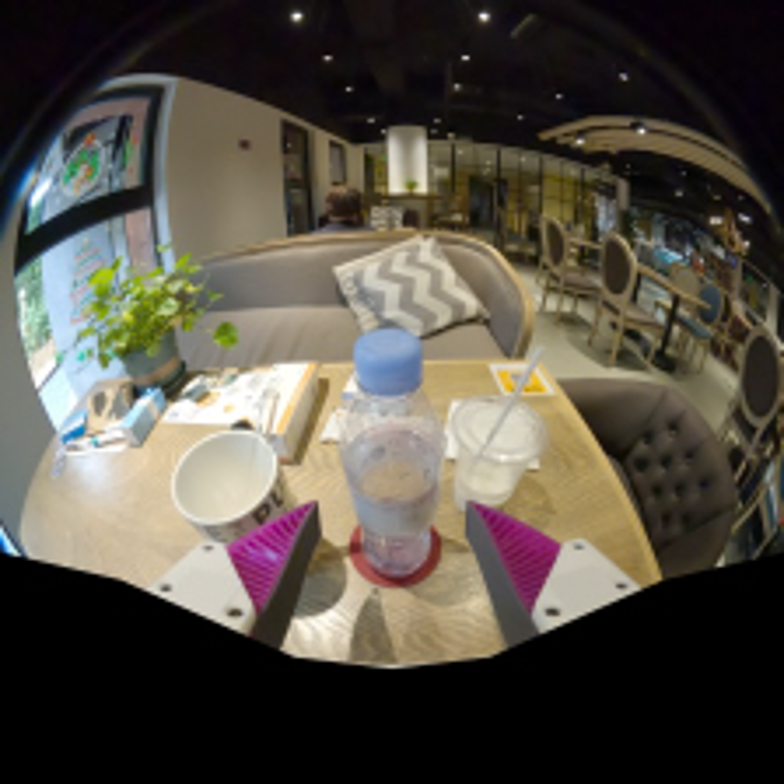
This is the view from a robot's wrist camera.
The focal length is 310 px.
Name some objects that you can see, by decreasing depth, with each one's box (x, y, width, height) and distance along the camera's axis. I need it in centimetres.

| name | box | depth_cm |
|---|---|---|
| wooden dining chair | [542, 217, 60, 105] | 230.2 |
| wooden dining chair | [588, 231, 77, 137] | 160.9 |
| gray sofa | [178, 231, 358, 140] | 138.3 |
| gray zigzag pillow | [354, 242, 136, 94] | 110.9 |
| yellow card | [490, 364, 63, 32] | 52.2 |
| white book | [164, 364, 154, 98] | 38.1 |
| red round coaster | [350, 525, 91, 63] | 25.6 |
| clear plastic cup | [452, 396, 98, 115] | 24.9 |
| white paper cup | [172, 430, 112, 112] | 22.4 |
| clear plastic bottle | [340, 329, 104, 249] | 14.5 |

